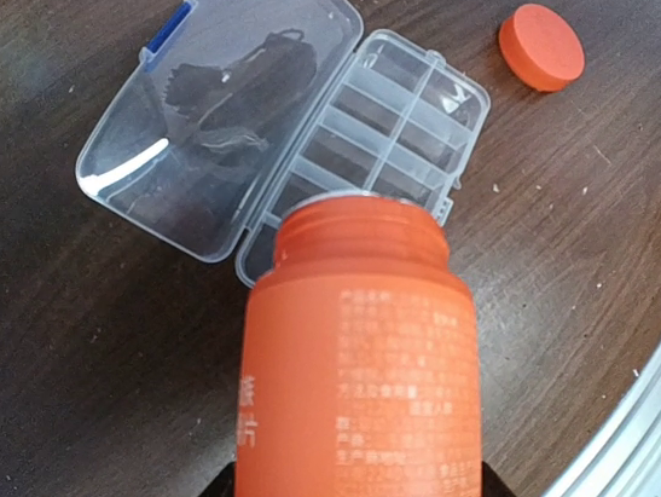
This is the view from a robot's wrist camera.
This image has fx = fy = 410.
The distance between the camera and the point at x=516, y=86 comes out to 7.8 inches.
The distance between the lens and the point at x=117, y=41 is 6.4 inches.
The distance between the camera and the point at x=500, y=473 comes out to 6.8 inches.
